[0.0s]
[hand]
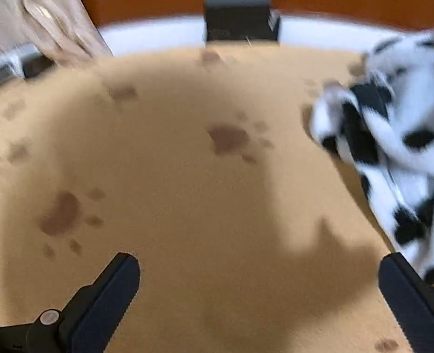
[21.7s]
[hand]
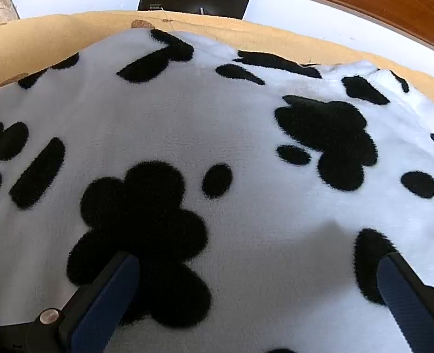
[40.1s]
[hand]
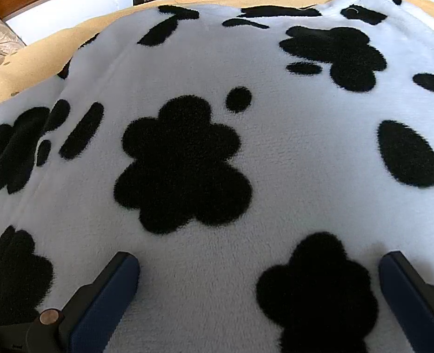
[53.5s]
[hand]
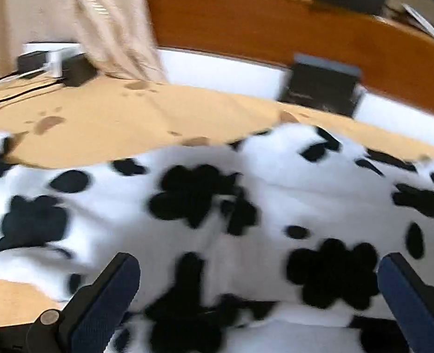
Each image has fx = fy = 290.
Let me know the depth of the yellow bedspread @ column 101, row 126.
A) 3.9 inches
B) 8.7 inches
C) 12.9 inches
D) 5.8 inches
C
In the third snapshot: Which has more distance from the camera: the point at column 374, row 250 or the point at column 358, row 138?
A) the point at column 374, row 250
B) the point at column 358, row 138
B
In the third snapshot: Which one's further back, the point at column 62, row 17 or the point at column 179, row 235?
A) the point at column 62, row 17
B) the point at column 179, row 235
A
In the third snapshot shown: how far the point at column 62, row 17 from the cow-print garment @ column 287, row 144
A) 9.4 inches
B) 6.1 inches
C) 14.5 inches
C
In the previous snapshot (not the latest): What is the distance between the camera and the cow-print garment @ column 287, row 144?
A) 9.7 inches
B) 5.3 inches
B
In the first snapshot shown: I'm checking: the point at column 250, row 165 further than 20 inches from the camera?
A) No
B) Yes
A
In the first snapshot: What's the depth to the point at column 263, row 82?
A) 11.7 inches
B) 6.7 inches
A
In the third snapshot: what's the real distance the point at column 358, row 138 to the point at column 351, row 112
0.8 inches
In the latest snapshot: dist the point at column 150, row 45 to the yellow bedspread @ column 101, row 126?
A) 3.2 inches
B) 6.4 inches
B
